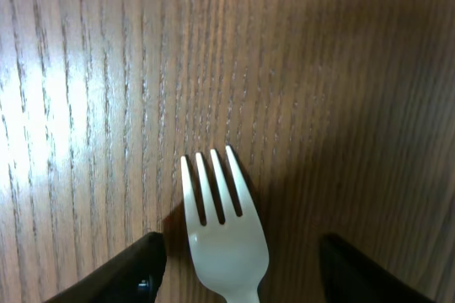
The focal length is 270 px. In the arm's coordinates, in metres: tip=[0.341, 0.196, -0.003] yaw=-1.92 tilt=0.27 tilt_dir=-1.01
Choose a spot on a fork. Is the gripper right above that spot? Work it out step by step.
Fork: pixel (228, 244)
Where the gripper would land: (233, 241)
Gap right in the picture: about -0.002 m
Gap up in the picture: about -0.002 m
Picture right, in the arm's axes = (cos(yaw), sin(yaw)) = (cos(-1.92), sin(-1.92)) = (-0.342, -0.940)
Picture up, in the arm's axes = (-sin(yaw), cos(yaw)) = (0.940, -0.342)
Move = gap right * picture right + gap up * picture up = -0.002 * (-0.342, -0.940) + (-0.002) * (0.940, -0.342) = (-0.001, 0.003) m
Goal = tip + move = (0.341, 0.196) + (-0.001, 0.003) = (0.340, 0.199) m
Distance to move = sqrt((-0.001)^2 + 0.003^2) = 0.003 m
Lined up (within 0.02 m)? 0.003 < 0.02, so yes
